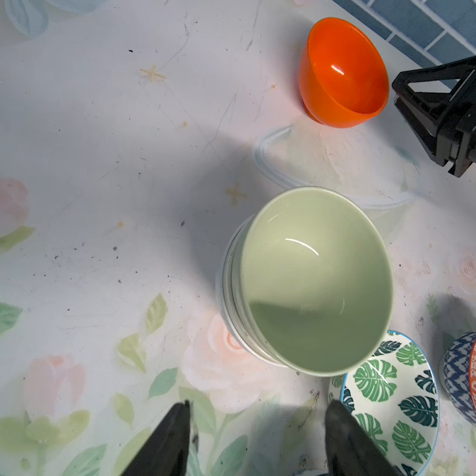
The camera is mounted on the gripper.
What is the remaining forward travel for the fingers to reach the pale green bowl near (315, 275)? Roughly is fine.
133mm more.
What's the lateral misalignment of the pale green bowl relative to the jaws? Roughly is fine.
Close to 49mm right.
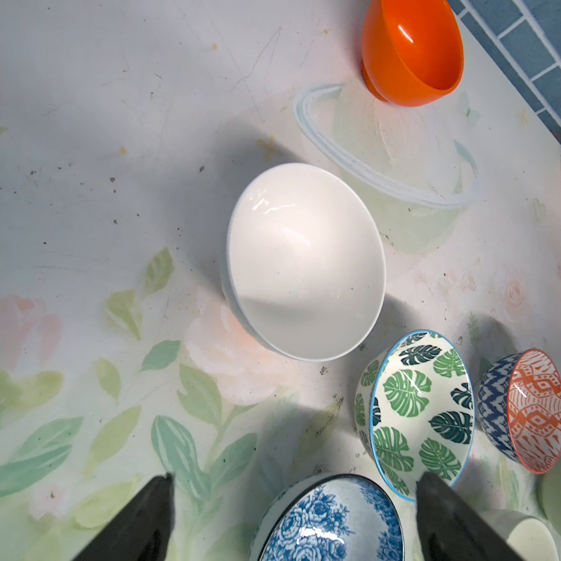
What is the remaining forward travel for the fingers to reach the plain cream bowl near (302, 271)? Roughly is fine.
174mm more.
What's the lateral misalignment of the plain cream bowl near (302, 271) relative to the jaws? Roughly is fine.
Close to 6mm right.
